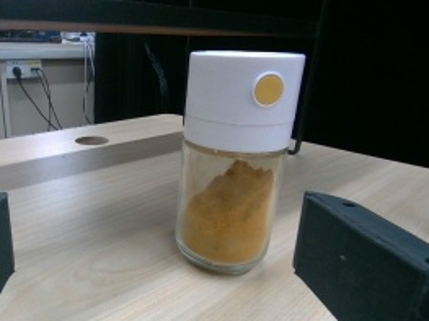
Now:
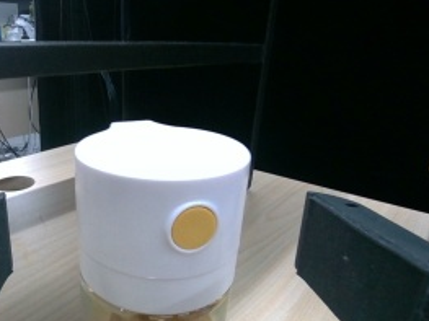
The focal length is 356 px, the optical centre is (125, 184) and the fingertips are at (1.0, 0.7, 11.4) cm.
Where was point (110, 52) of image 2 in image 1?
[182, 15]
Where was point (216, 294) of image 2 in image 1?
[279, 145]
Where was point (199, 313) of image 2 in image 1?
[268, 156]
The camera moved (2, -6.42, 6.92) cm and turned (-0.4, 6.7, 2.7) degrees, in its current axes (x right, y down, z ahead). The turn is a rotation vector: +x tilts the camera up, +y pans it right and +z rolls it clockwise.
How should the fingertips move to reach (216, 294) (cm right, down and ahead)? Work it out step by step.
In image 1: (279, 145)
Lens distortion: small
Corrected for the turn = (279, 145) rotated by (0.4, -6.7, -2.7) degrees = (230, 138)
Disparity in y = 138 − 294 = -156 px
Pixels from centre = 138 − 184 = -46 px
Depth = (focal length × move down − pixels from centre × move ahead) / disparity = (356 × (-6.42) − (-46) × 6.92) / (-156) = (-2285.52 − (-318.32)) / (-156) = -1967.2 / (-156) = 12.6 cm
Right of the camera = (x − centre x) × depth / focal length = (216 − 125) × 12.6 / 356 = 3.2 cm
Down from the camera = (y − centre y) × depth / focal length = (294 − 184) × 12.6 / 356 = 3.9 cm
From the fingertips = (right, down, depth) − fingertips = (3.2, 3.9, 12.6) − (1.0, 0.7, 11.4) = (2.2, 3.2, 1.2) cm
Between the fingers? no
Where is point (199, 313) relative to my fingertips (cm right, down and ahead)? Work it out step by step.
In image 1: (268, 156)
Lens distortion: small
Corrected for the turn = (268, 156) rotated by (0.4, -6.7, -2.7) degrees = (220, 149)
Disparity in y = 149 − 313 = -164 px
Pixels from centre = 149 − 184 = -35 px
Depth = (focal length × move down − pixels from centre × move ahead) / disparity = (356 × (-6.42) − (-35) × 6.92) / (-164) = (-2285.52 − (-242.2)) / (-164) = -2043.32 / (-164) = 12.5 cm
Right of the camera = (x − centre x) × depth / focal length = (199 − 125) × 12.5 / 356 = 2.6 cm
Down from the camera = (y − centre y) × depth / focal length = (313 − 184) × 12.5 / 356 = 4.5 cm
From the fingertips = (right, down, depth) − fingertips = (2.6, 4.5, 12.5) − (1.0, 0.7, 11.4) = (1.6, 3.8, 1.1) cm
Between the fingers? no
